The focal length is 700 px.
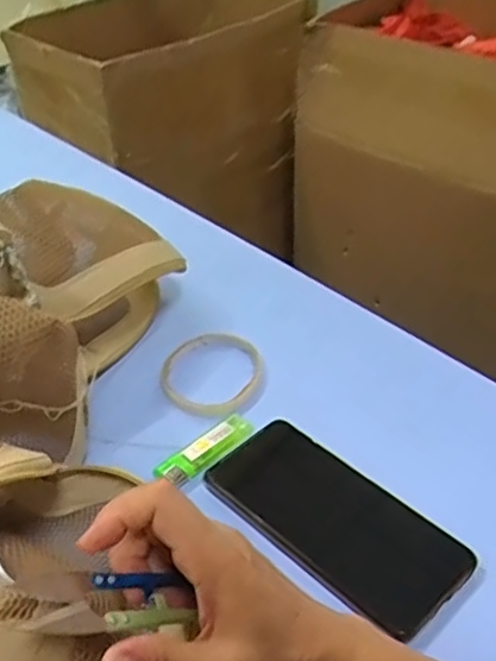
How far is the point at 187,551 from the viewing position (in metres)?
0.29

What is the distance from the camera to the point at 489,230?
122.2 cm

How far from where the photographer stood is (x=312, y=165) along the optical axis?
152.9cm

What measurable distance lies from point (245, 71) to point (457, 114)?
0.48 metres

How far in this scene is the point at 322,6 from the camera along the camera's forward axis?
8.873 feet

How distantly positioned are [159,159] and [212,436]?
122.9cm

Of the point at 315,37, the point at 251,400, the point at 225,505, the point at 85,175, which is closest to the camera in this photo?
the point at 225,505

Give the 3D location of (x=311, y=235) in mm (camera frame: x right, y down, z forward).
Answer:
(147, -220, 1672)

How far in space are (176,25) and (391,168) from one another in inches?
27.80

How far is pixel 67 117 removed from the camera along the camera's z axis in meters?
1.47

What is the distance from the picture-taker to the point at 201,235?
0.74m

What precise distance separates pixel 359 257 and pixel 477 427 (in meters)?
1.03

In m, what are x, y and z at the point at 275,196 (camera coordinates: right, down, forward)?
(0.063, -0.313, 1.674)

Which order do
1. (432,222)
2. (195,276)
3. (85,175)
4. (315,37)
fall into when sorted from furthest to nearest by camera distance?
(315,37) > (432,222) > (85,175) > (195,276)

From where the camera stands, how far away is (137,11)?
1.61m

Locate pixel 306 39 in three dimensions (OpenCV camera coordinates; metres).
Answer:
(0.119, -0.601, 1.504)

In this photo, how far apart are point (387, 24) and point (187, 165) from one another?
1.823 feet

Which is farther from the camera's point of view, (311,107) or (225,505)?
(311,107)

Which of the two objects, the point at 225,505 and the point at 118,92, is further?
the point at 118,92

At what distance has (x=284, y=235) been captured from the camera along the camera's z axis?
1.75 metres

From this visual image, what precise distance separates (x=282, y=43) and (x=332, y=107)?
0.546ft

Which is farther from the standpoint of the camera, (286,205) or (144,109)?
(286,205)

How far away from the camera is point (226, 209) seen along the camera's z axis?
1697 mm
